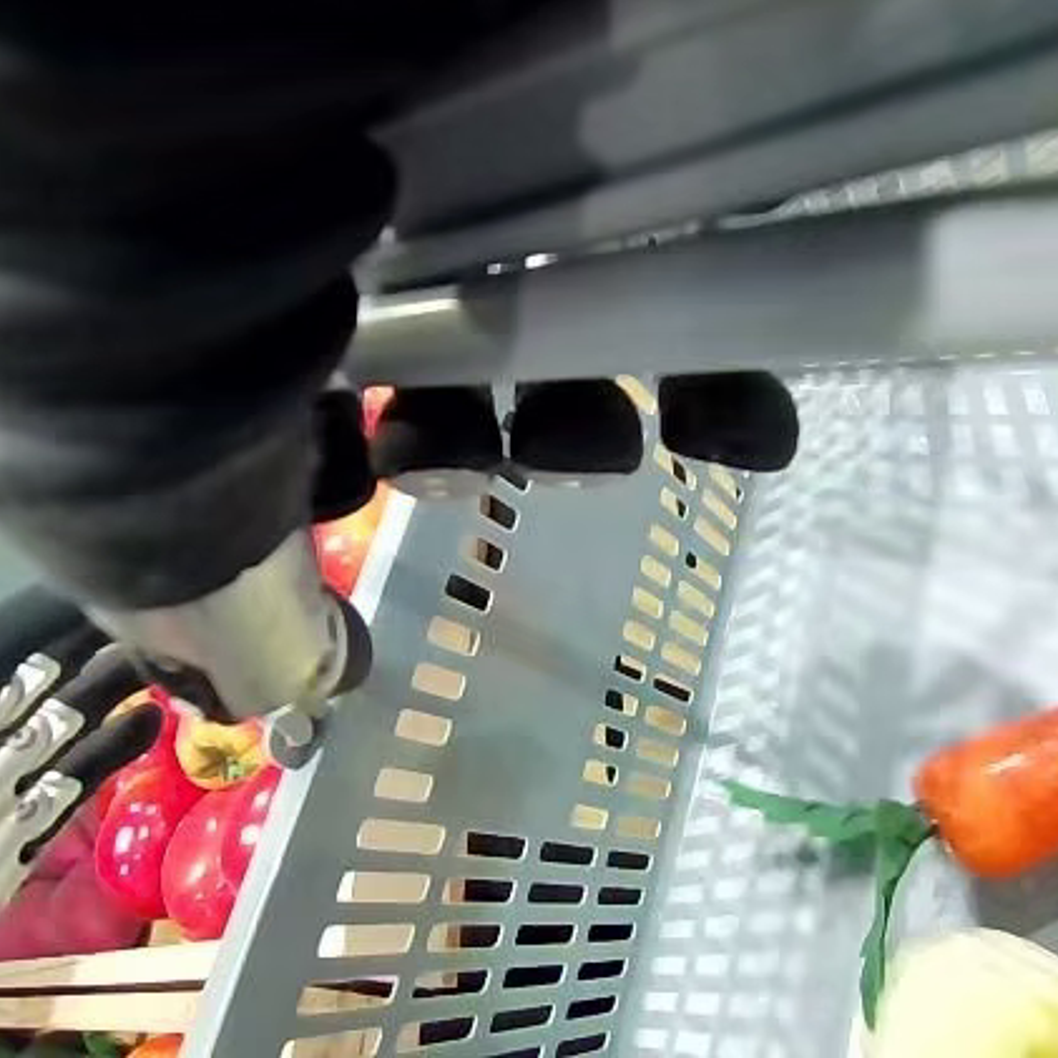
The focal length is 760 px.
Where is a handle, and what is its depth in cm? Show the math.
Location: (785, 302)
Endpoints: (800, 222), (815, 364)
Size in the image = √((815 − 800)² + (364 − 222)²) = 143 px
Real size ≈ 1.3 cm
Distance = focal length × real size ÷ size in the image = 760 × 1.3 ÷ 143 = 6.9 cm
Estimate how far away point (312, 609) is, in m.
0.10
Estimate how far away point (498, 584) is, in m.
0.22
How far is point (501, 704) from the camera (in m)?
0.22
